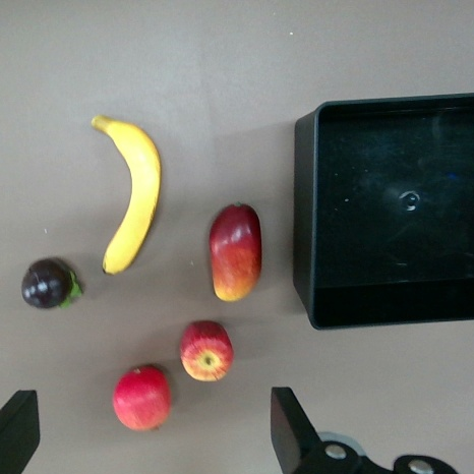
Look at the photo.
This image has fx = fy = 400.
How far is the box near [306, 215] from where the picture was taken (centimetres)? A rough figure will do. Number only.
43
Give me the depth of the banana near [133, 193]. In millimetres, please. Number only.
465
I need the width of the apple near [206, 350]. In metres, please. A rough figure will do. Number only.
0.07
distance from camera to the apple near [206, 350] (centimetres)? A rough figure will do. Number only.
48
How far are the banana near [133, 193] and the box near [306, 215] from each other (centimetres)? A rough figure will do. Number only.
20
